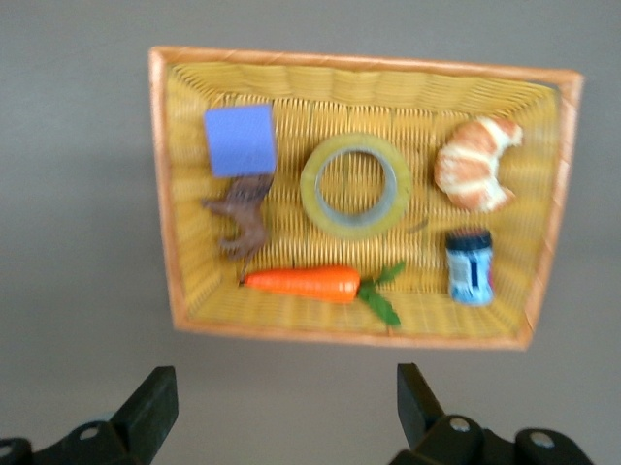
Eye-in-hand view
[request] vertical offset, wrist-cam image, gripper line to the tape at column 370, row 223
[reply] up by 44 mm
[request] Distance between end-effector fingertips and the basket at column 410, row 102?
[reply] about 316 mm
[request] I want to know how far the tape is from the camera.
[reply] about 396 mm
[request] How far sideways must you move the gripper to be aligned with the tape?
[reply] right by 73 mm
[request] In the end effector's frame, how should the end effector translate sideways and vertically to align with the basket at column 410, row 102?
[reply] right by 114 mm; up by 169 mm
